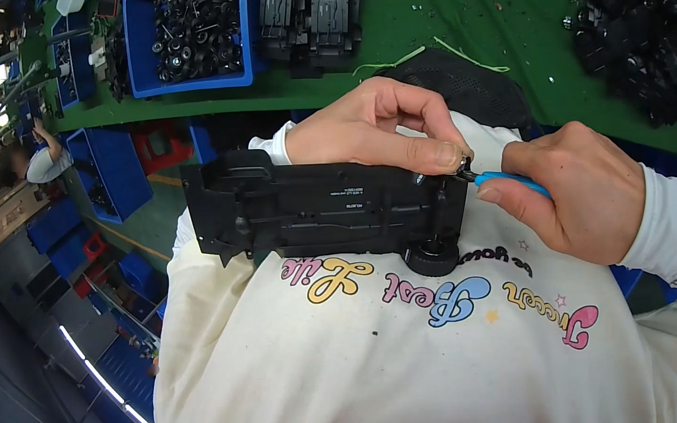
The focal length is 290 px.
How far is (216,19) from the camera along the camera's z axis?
523 millimetres

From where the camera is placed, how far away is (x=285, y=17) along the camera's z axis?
0.449 m

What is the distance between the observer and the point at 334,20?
457 millimetres

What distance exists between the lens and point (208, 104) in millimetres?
740

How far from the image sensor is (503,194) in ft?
0.469

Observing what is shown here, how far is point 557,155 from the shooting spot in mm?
118

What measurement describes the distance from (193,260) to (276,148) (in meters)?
0.156

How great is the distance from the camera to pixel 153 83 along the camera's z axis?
0.701m

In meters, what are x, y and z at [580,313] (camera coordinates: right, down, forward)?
(0.188, 0.088, 0.159)

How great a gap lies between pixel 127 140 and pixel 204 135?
89.7cm

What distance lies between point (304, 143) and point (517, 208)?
134mm

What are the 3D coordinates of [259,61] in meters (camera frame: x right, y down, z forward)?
(-0.176, -0.318, 0.550)

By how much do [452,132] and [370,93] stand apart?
62 millimetres

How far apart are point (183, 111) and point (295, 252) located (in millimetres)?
841

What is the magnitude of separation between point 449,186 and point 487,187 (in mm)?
34

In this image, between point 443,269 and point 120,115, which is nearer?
point 443,269

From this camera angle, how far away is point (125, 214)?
148.6 centimetres

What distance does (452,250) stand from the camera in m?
0.201

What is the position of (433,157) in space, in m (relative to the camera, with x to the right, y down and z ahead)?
(0.054, -0.030, 0.156)
